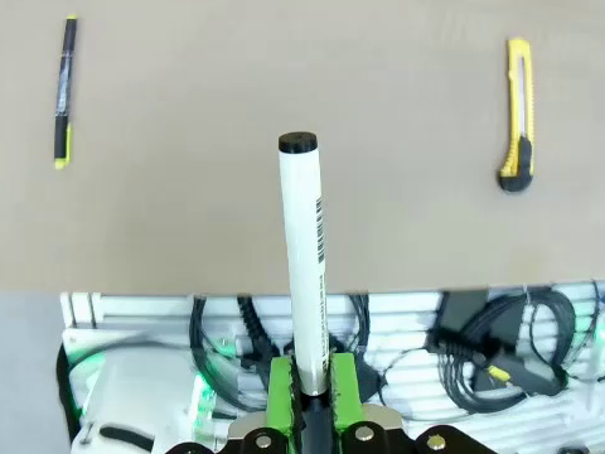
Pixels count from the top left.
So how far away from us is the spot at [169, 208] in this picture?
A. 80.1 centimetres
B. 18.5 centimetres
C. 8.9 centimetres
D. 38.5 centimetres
D.

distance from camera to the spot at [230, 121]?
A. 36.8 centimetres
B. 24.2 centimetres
A.

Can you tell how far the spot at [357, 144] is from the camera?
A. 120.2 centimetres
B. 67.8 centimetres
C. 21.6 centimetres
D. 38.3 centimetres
D.

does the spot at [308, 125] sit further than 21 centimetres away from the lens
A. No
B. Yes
B.

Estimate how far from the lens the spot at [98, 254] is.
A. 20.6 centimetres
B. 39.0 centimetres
B.

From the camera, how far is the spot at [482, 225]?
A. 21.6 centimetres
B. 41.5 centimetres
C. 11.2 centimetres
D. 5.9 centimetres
B.

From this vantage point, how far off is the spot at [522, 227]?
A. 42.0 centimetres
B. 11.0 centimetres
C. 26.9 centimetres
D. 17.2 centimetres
A.

